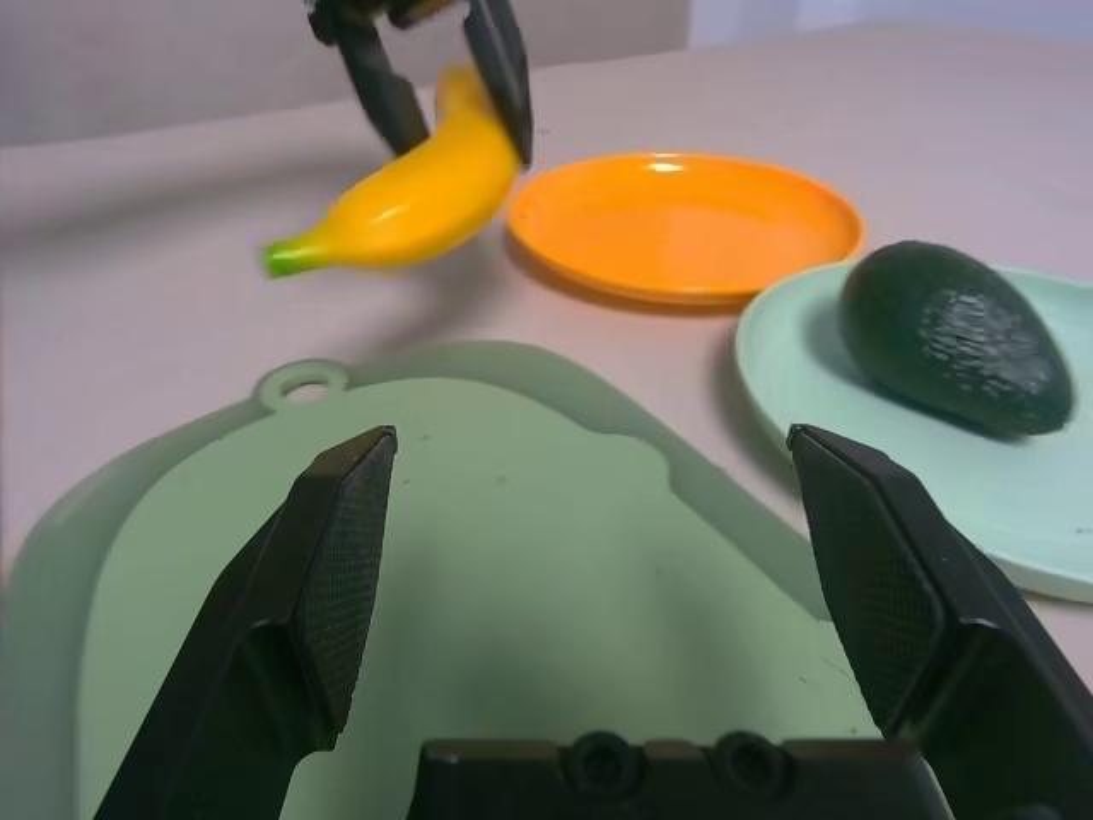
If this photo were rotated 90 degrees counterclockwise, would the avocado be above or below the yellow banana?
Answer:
Above
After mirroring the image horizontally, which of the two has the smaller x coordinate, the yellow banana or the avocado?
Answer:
The avocado
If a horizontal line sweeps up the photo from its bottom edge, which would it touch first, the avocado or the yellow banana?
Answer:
The avocado
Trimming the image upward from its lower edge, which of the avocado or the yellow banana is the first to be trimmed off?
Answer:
The avocado
